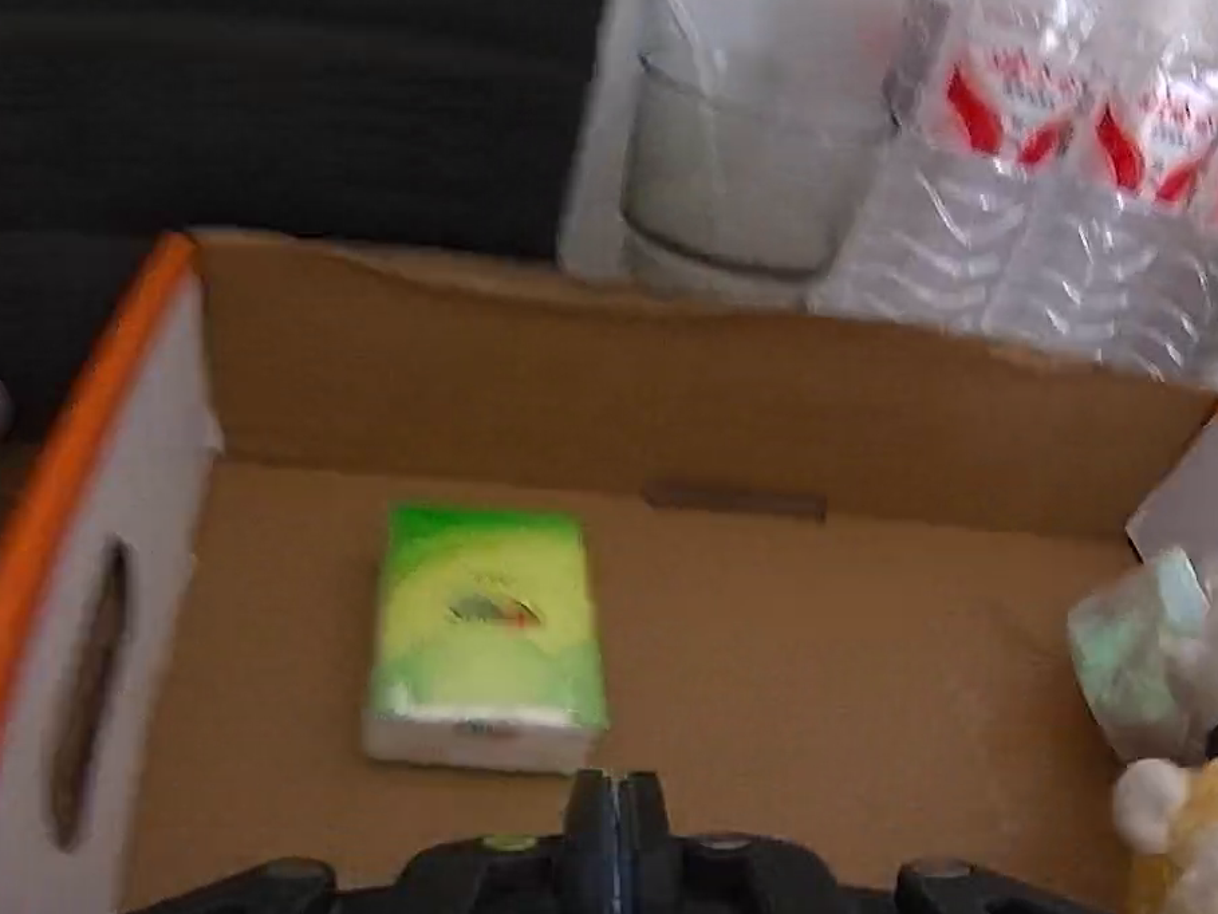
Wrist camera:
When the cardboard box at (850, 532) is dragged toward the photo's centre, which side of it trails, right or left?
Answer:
Right.
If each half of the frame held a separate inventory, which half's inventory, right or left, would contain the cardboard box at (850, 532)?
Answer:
Right.
